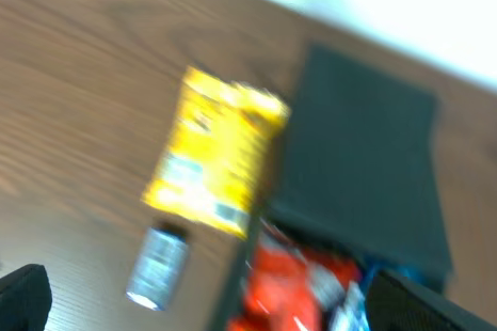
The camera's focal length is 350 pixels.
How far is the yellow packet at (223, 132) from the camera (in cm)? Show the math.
Physical span ≈ 16.8 cm
Opposite edges: (193, 220), (240, 85)
Span in pixels = sqrt((240 - 193)^2 + (220 - 85)^2) = 143 px
Depth = focal length * physical span / span in pixels = 350 * 16.8 / 143 = 41.1 cm
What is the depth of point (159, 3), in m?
0.449
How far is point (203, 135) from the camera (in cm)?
39.1
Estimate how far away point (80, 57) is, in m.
0.423
